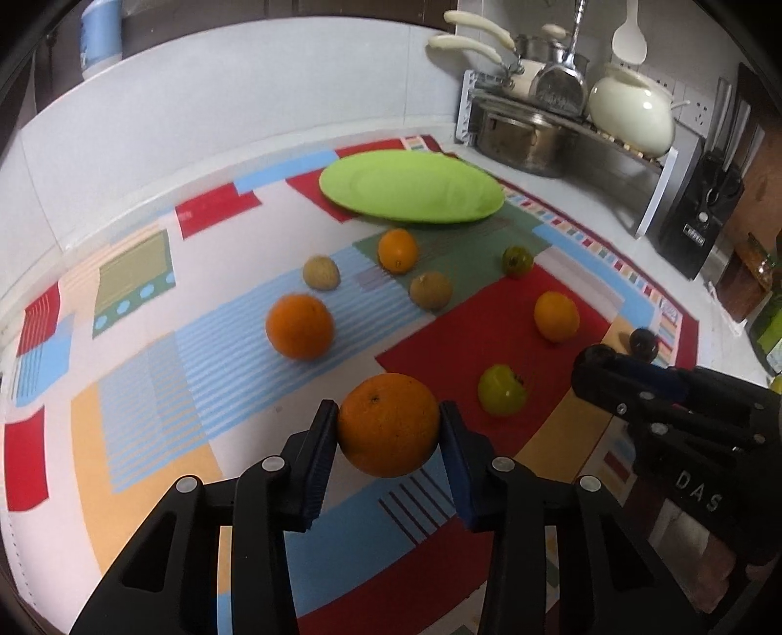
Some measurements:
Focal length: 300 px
1. If someone wrote a minus sign in front of their answer for the length of the steel pot at 525,142 minus the length of the orange at 389,417, did they err?
Yes
2. Suppose a life-size photo of the orange at 389,417 is scaled to the real-world size of the steel pot at 525,142. Does it get reduced?
No
